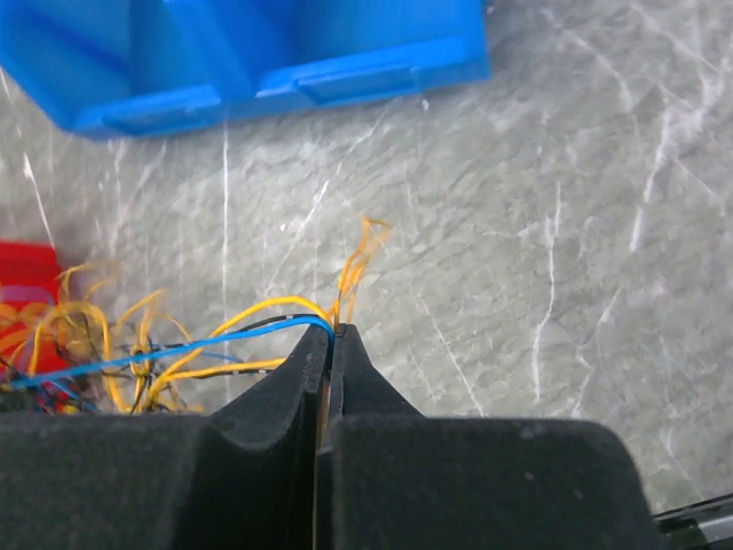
### Out of the spot at (x=30, y=300) and the spot at (x=585, y=334), which one is the farther away?
the spot at (x=30, y=300)

### What's the as-the-crow-flies distance from the spot at (x=512, y=132) to the spot at (x=615, y=316)? Round it.
13 cm

### If I'm looking through this camera, how far away is the spot at (x=15, y=265)? Round it.
38 cm

### what depth is the spot at (x=615, y=316) at
Round it.
29 cm

### How far back from the lens is the spot at (x=432, y=293)? Round it.
32 cm

